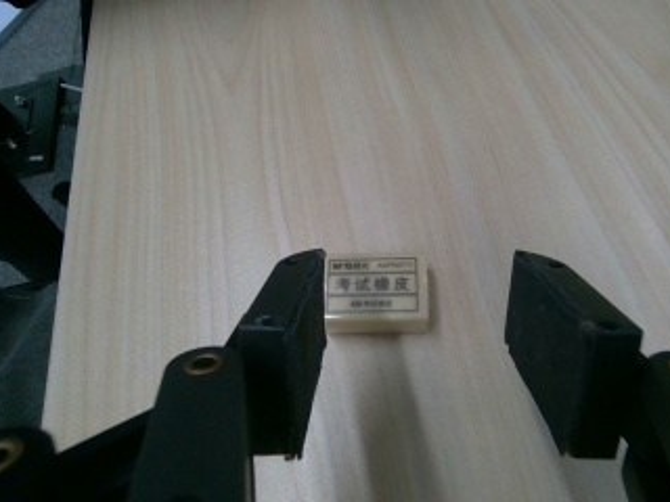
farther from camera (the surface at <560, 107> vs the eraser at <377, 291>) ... the surface at <560, 107>
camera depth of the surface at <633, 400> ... 66 millimeters
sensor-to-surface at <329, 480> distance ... 126 millimeters
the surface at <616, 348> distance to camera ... 64 millimeters
